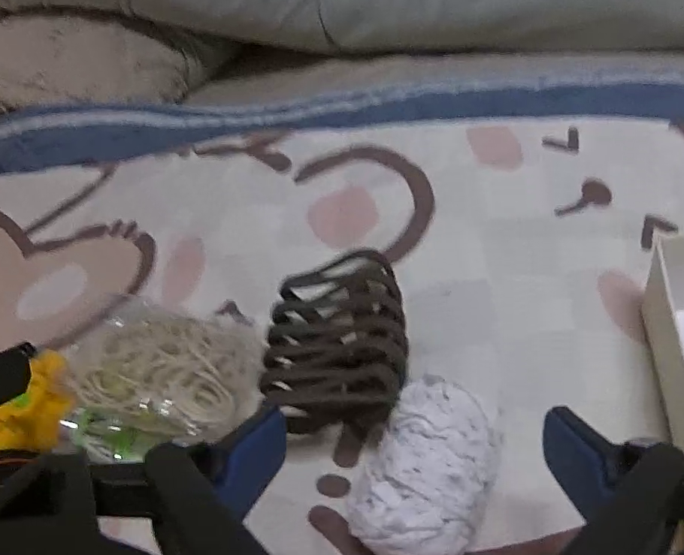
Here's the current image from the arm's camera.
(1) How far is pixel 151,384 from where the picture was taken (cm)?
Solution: 23.9 cm
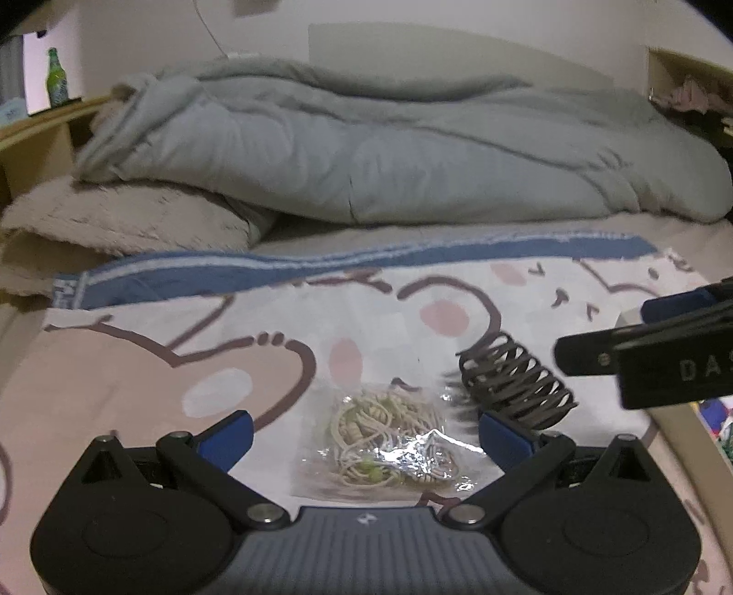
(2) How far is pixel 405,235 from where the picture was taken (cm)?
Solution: 49.1 cm
